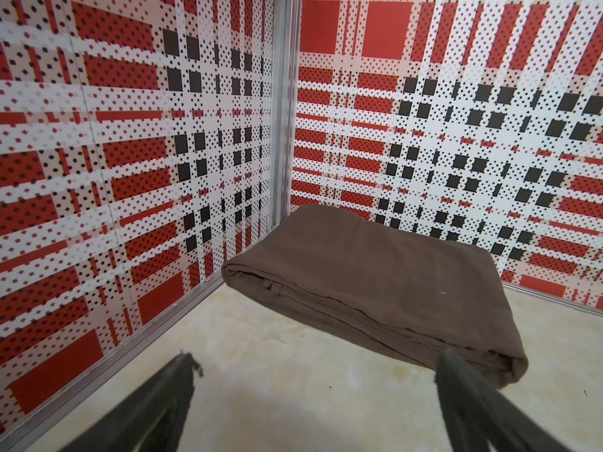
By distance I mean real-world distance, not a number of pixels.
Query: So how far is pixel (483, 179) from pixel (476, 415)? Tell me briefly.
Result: I'd say 467 mm.
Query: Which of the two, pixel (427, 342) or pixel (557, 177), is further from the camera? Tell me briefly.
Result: The farther one is pixel (557, 177).
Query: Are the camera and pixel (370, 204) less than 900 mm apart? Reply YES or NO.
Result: YES
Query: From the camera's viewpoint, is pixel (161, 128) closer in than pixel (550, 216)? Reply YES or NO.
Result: YES
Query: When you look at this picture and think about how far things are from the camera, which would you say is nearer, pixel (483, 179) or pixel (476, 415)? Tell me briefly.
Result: Pixel (476, 415).
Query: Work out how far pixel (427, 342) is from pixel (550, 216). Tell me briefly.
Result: About 351 mm apart.
